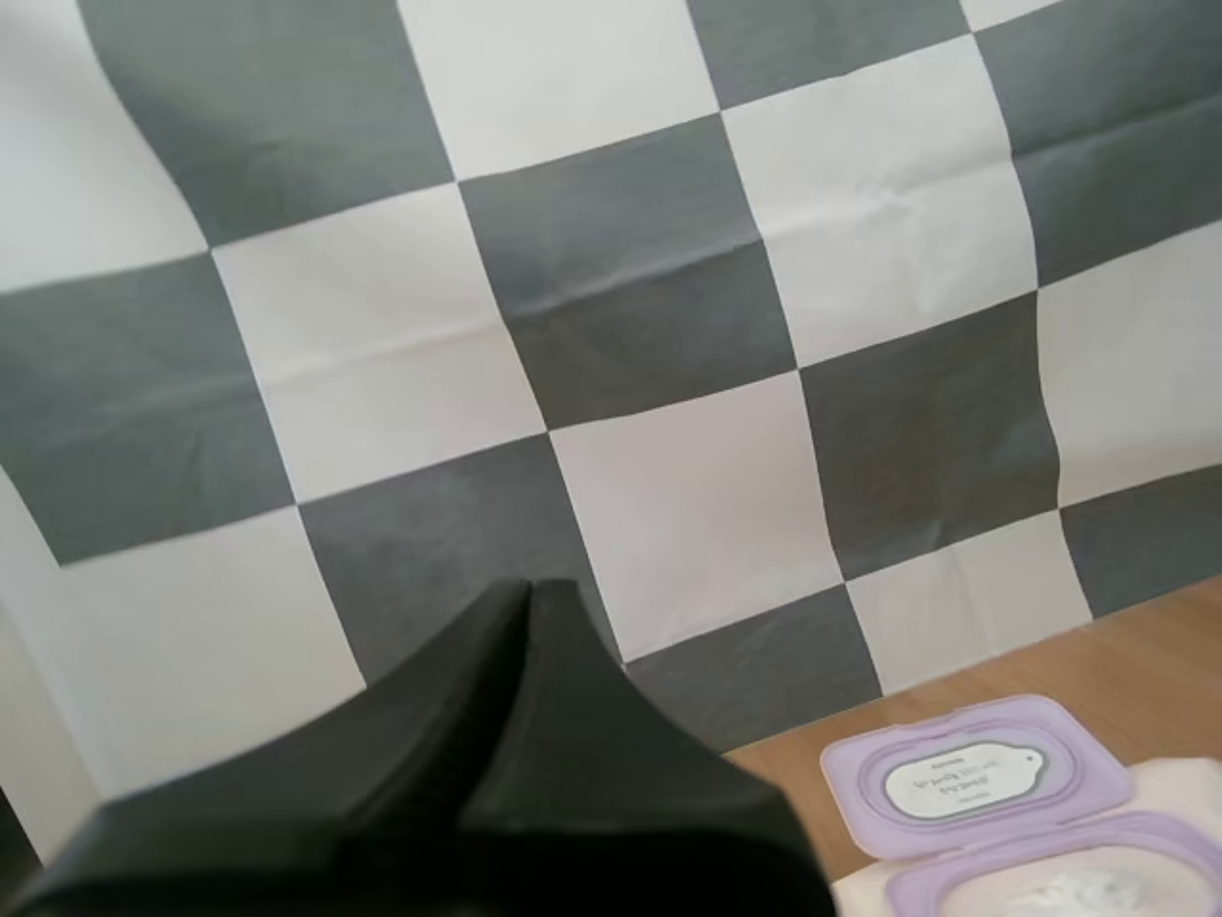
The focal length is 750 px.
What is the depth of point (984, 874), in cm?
25.9
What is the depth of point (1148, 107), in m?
0.444
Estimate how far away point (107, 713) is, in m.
0.446
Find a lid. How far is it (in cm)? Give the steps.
Pixel: (995, 768)
Opposite edges: (841, 810), (1098, 743)
Span in the image = sqrt((1098 - 841)^2 + (810 - 743)^2) = 266 px
True span ≈ 11.0 cm
Distance = focal length * true span / span in the image = 750 * 11.0 / 266 = 31.0 cm
